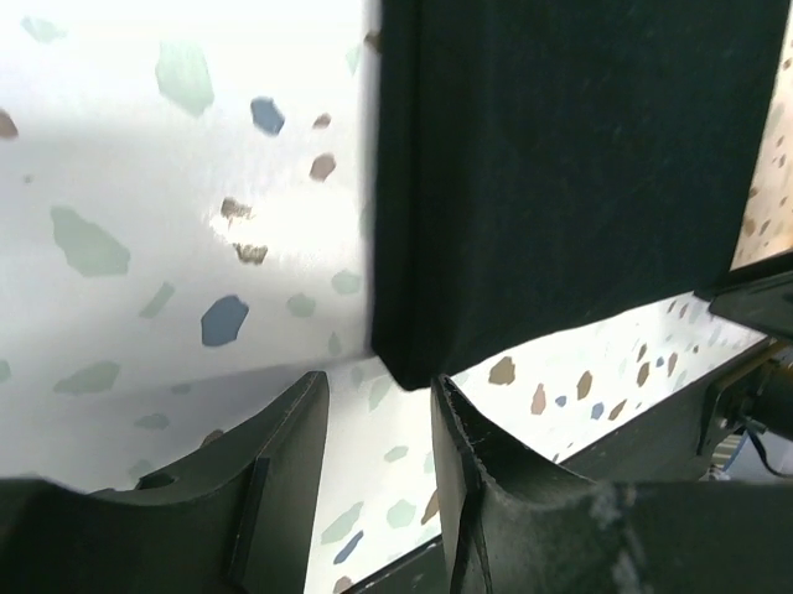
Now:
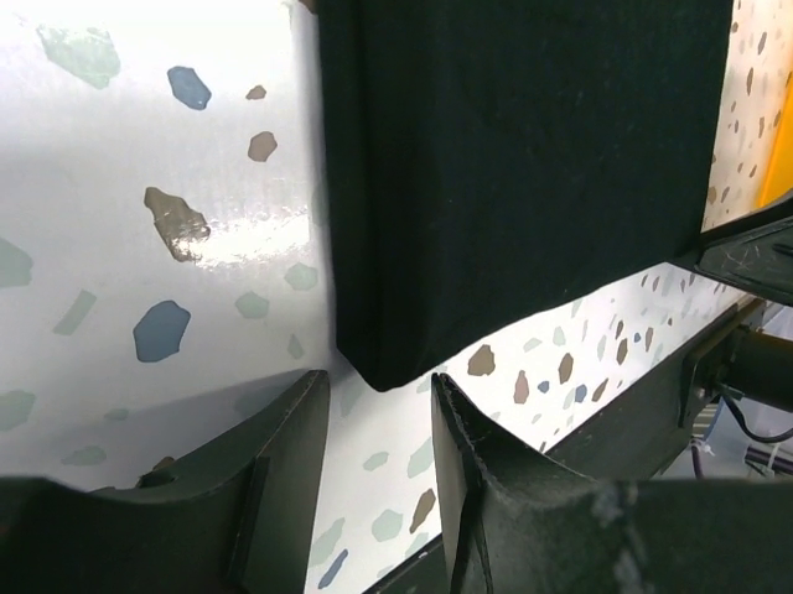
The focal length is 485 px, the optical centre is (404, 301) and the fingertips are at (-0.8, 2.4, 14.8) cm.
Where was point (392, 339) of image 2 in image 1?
[420, 345]
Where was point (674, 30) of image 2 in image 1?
[720, 69]
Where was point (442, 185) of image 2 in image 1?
[478, 211]
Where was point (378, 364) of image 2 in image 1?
[407, 366]
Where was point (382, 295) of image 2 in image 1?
[415, 305]
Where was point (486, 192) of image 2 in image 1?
[517, 218]
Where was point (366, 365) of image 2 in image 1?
[396, 366]
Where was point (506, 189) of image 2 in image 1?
[536, 217]
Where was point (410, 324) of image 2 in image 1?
[438, 333]
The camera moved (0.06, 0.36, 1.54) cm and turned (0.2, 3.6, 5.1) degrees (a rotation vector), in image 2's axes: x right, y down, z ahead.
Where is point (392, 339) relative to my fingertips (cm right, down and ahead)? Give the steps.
Same point in image 1: (420, 345)
Lens distortion: small
Corrected for the turn = (420, 345) rotated by (-0.2, -3.6, -5.1) degrees = (393, 346)
Parallax in y = 346 − 339 = 7 px, too small to triangulate
Estimated depth ≈ 15.1 cm
Right of the camera = (x − centre x) × depth / focal length = (392 − 404) × 15.1 / 485 = -0.4 cm
Down from the camera = (y − centre y) × depth / focal length = (339 − 301) × 15.1 / 485 = 1.2 cm
Offset = (right, down, depth) − fingertips = (-0.4, 1.2, 15.1) − (-0.8, 2.4, 14.8) = (0.4, -1.2, 0.3) cm
If I closed now, would that point be between the fingertips? maybe
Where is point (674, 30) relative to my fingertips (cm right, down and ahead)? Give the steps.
Same point in image 1: (720, 69)
Lens distortion: small
Corrected for the turn = (720, 69) rotated by (-0.2, -3.6, -5.1) degrees = (657, 55)
Parallax in y = 55 − 30 = 25 px
Pixels from centre = 55 − 301 = -246 px
Depth = (focal length × move down − pixels from centre × move ahead) / parallax = (485 × 0.36 − (-246) × 1.54) / 25 = (174.6 − (-378.84)) / 25 = 553.44 / 25 = 22.1 cm
Right of the camera ≈ 12.5 cm
Down from the camera ≈ -12.5 cm
Offset = (right, down, depth) − fingertips = (12.5, -12.5, 22.1) − (-0.8, 2.4, 14.8) = (13.3, -14.9, 7.3) cm
If I closed now, would that point be between the fingertips? no
